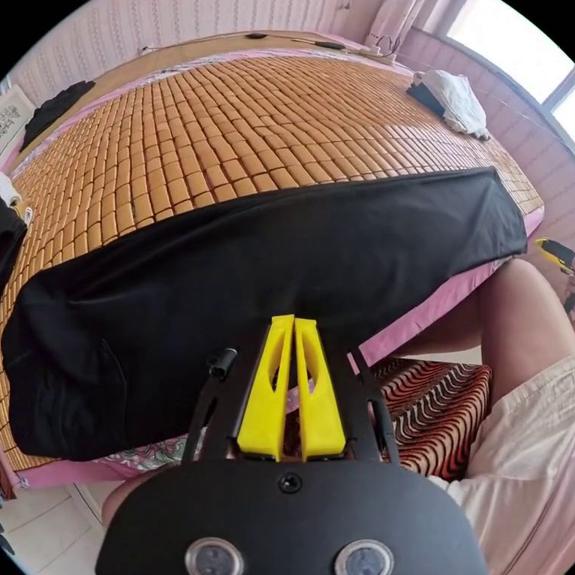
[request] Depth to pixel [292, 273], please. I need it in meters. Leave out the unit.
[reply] 0.201
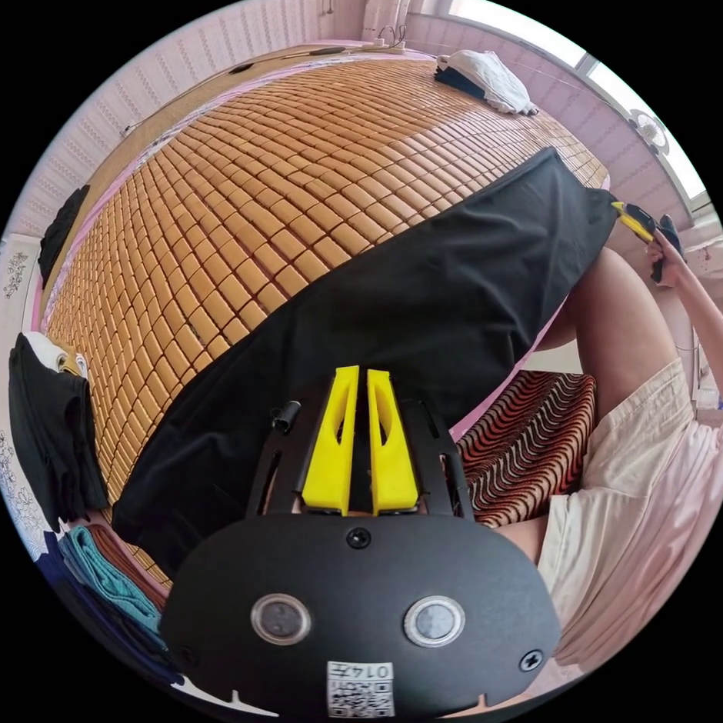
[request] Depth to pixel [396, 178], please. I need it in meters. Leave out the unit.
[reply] 0.220
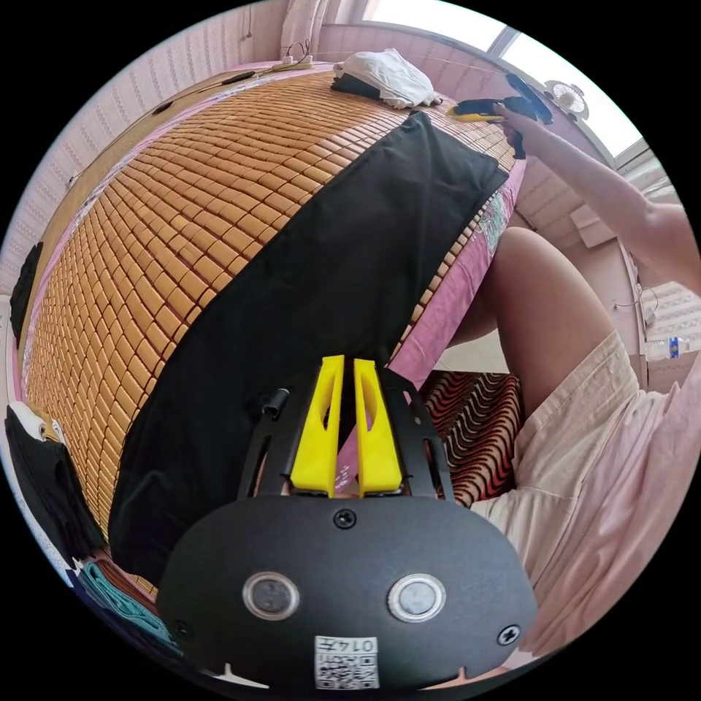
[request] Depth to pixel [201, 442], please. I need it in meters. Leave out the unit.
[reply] 0.163
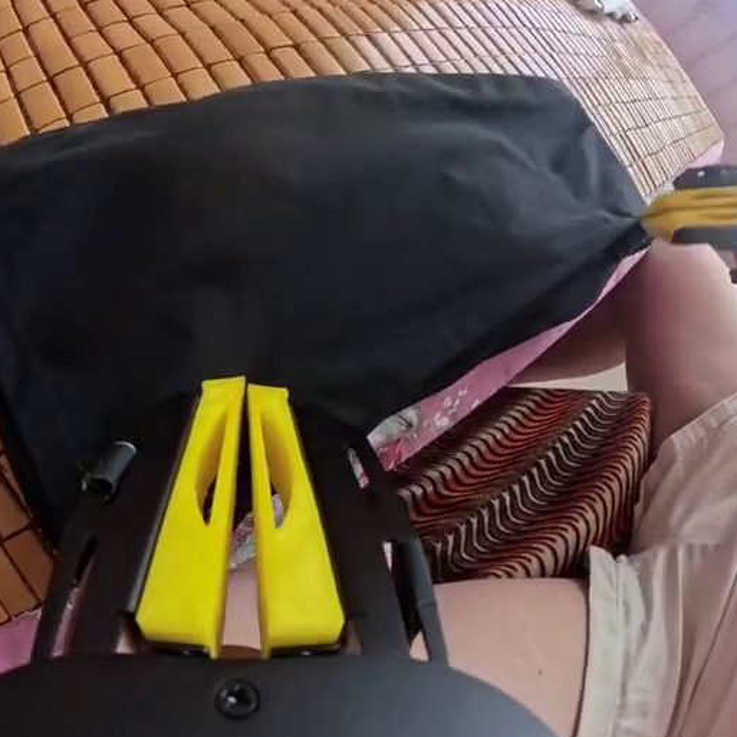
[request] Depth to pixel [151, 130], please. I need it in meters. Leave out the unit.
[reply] 0.174
